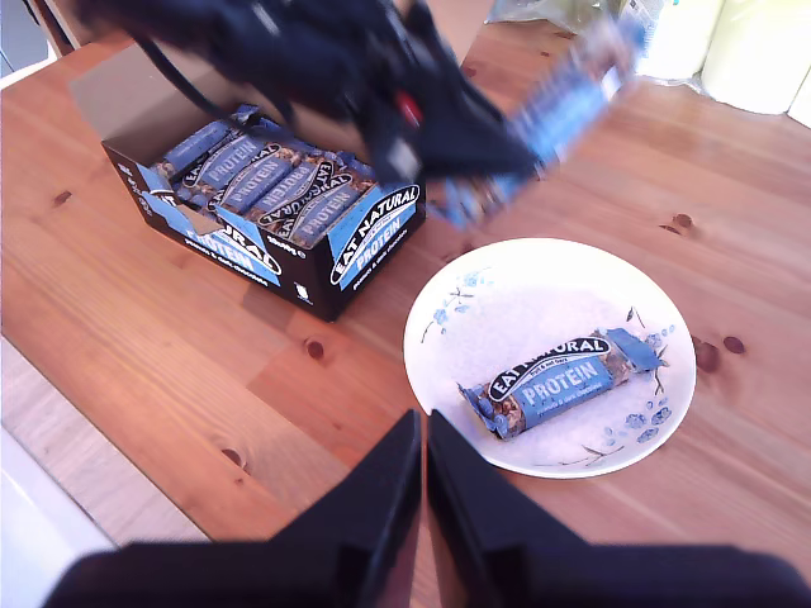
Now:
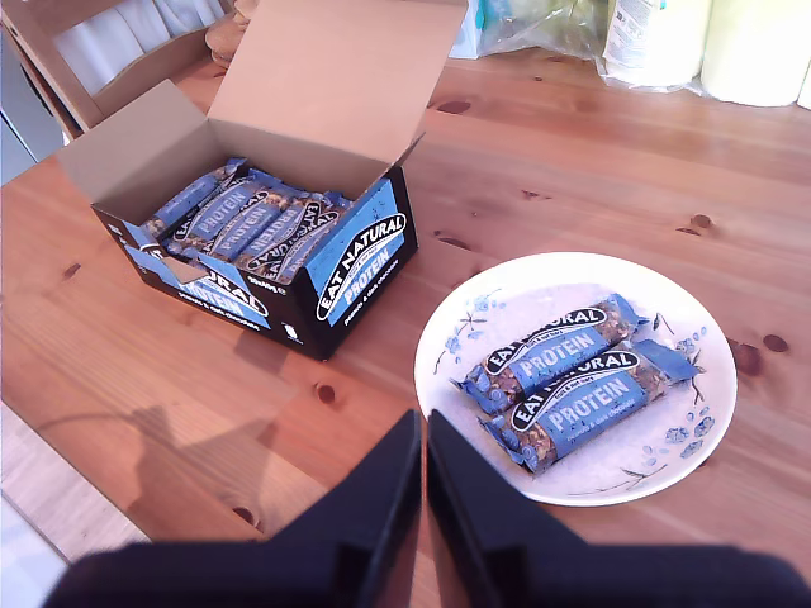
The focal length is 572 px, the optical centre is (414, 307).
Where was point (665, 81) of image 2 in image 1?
[667, 74]
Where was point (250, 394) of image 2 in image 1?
[241, 342]
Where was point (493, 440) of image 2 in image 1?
[470, 407]
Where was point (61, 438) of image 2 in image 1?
[52, 367]
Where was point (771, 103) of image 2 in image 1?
[763, 110]
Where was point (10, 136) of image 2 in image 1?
out of view
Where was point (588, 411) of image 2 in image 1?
[559, 389]
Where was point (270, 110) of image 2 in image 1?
hidden
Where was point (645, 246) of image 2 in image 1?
[628, 239]
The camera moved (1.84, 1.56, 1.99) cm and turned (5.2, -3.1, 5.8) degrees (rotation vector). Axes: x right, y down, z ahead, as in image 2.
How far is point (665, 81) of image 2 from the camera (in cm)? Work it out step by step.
In image 1: (667, 74)
Lens distortion: small
Corrected for the turn = (667, 74) rotated by (-5.2, 3.1, -5.8) degrees = (673, 102)
Disparity in y = 102 - 81 = 21 px
Pixels from centre = 102 - 307 = -205 px
Depth = (focal length × move down - pixels from centre × move ahead) / disparity = (572 × 1.56 - (-205) × 1.99) / 21 = (892.32 - (-407.95)) / 21 = 1300.27 / 21 = 61.9 cm
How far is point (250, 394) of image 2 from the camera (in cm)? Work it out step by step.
In image 1: (241, 342)
Lens distortion: small
Corrected for the turn = (241, 342) rotated by (-5.2, 3.1, -5.8) degrees = (280, 409)
Disparity in x = 280 - 250 = 30 px
Pixels from centre = 280 - 414 = -134 px
Depth = (focal length × move right - pixels from centre × move ahead) / disparity = (572 × 1.84 - (-134) × 1.99) / 30 = (1052.48 - (-266.66)) / 30 = 1319.14 / 30 = 44.0 cm
